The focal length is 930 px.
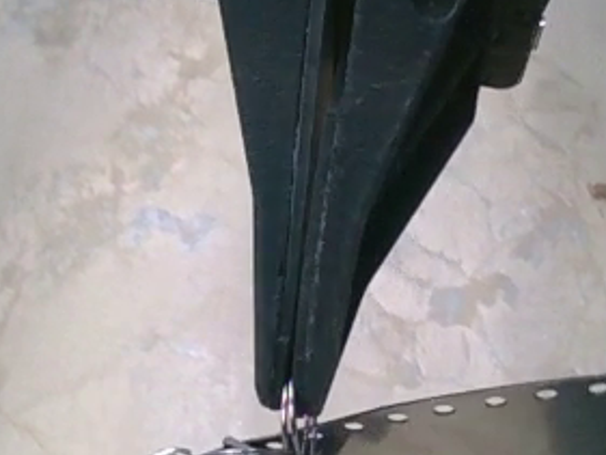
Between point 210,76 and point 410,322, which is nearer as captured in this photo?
point 410,322

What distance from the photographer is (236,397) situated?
496 mm

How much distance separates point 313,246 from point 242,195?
427 mm

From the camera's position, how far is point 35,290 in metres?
0.578

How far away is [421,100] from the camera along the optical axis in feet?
0.486

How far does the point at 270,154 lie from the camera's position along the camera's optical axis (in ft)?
0.500

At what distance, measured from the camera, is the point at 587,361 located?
0.458m

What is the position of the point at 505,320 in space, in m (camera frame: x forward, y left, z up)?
(0.483, -0.107, -0.049)

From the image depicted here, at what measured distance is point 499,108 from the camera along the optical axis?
0.568 metres

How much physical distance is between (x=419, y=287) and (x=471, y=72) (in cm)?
32.7

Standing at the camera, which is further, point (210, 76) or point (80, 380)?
point (210, 76)

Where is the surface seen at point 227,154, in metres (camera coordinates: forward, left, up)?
(0.604, 0.047, 0.045)

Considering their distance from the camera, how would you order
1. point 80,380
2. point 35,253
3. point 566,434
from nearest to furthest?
point 566,434 → point 80,380 → point 35,253

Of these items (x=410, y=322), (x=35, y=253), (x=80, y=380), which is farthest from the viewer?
(x=35, y=253)

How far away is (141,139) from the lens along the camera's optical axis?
63.2 cm

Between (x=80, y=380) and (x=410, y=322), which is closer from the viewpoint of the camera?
(x=410, y=322)

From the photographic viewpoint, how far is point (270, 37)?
14.6cm

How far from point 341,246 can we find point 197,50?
536mm

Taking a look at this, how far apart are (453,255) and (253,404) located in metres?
0.138

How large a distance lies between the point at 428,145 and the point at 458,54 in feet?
0.089

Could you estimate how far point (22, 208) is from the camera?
623 mm

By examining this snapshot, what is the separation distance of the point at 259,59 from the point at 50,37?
2.011ft

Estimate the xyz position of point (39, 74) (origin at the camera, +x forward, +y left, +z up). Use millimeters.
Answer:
(700, 191, 110)
